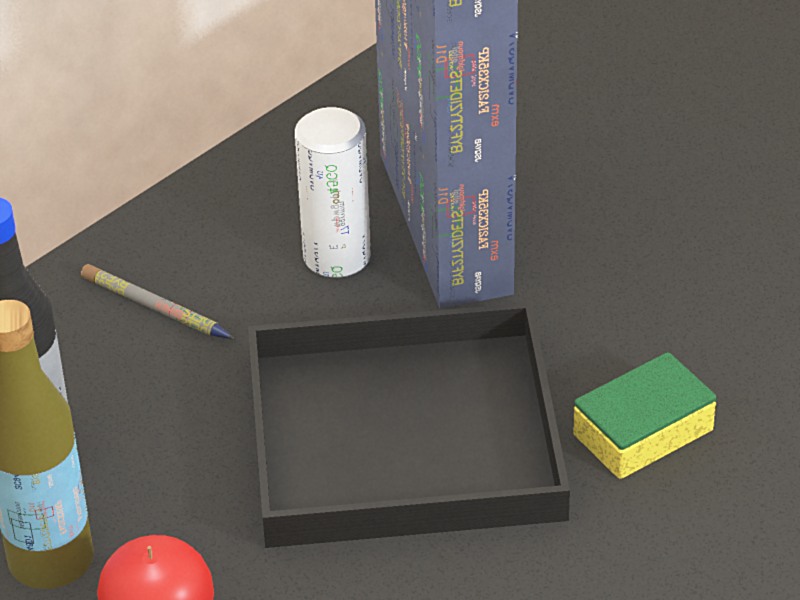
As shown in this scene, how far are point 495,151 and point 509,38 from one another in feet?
0.332

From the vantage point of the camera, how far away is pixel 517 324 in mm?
1827

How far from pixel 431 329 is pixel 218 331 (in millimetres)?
162

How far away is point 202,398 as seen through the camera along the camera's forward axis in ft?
5.901

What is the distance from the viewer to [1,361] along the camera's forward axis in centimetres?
154.0

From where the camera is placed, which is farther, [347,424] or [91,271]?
[91,271]

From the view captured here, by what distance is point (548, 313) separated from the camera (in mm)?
1857

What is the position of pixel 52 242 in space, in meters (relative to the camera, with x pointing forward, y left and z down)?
(2.259, 0.324, -0.054)

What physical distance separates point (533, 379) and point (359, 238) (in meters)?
0.182

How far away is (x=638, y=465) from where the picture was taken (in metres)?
1.731

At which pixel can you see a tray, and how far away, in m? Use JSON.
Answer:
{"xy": [405, 425], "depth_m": 1.769}

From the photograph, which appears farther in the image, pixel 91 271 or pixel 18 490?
pixel 91 271

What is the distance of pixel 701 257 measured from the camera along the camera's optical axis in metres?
1.899

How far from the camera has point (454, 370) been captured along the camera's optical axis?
181.0cm

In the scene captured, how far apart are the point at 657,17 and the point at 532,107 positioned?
0.552 feet

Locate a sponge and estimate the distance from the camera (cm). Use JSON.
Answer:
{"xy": [644, 415], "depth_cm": 172.5}

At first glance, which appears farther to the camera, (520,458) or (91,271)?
(91,271)

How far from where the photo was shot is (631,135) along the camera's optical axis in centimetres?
201.1

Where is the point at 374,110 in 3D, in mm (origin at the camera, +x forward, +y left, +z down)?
(2042, 22, -160)
